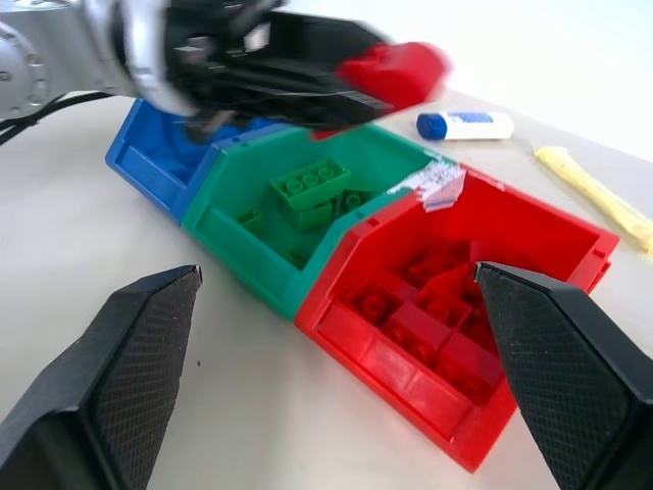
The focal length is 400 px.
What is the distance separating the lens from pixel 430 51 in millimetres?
164

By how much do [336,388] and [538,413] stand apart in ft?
0.56

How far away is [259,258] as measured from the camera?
25.5 centimetres

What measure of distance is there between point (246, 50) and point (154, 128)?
0.21 metres

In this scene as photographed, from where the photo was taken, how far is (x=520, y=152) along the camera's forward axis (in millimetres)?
502

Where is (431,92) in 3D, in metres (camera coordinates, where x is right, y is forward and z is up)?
(0.043, 0.159, 0.060)

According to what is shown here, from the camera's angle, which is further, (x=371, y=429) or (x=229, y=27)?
(x=371, y=429)

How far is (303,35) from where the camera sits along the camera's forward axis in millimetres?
197

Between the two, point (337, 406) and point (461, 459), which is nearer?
point (461, 459)

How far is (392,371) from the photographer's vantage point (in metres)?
0.21

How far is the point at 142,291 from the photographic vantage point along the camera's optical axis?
74mm

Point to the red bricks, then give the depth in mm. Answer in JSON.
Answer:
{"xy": [429, 315], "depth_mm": 228}

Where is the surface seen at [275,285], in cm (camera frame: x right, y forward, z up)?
(-2.8, 24.8, -2.5)

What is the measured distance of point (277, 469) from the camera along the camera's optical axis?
0.648 feet

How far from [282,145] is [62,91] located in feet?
0.48

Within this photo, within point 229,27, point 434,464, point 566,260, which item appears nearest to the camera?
point 229,27

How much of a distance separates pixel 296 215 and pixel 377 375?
148 mm

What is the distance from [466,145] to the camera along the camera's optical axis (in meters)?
0.51
